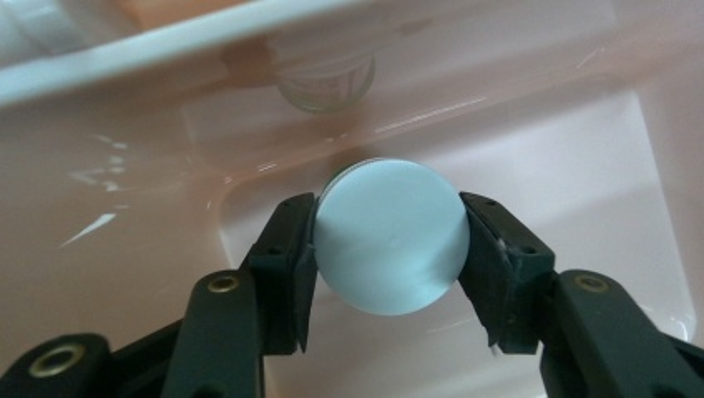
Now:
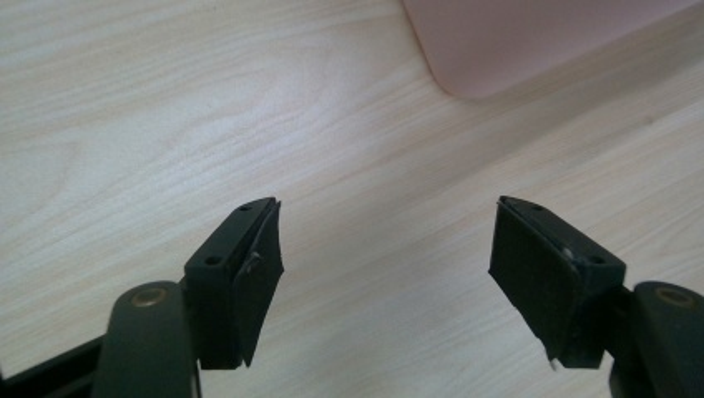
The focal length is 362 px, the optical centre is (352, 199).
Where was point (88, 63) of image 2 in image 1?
out of view
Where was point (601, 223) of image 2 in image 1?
out of view
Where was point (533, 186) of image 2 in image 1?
out of view
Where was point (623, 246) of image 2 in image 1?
out of view
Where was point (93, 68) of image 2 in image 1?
out of view
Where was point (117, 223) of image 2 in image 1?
out of view
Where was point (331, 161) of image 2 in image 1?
out of view
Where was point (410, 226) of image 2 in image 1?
out of view
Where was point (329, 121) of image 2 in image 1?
out of view
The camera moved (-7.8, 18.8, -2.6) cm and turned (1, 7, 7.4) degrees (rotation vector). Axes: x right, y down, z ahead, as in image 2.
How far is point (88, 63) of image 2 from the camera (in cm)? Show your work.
In image 1: out of view, so can't triangulate
Depth by eye ≈ 16.0 cm
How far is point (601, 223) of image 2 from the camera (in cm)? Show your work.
In image 1: out of view, so can't triangulate
Depth by eye ≈ 21.4 cm
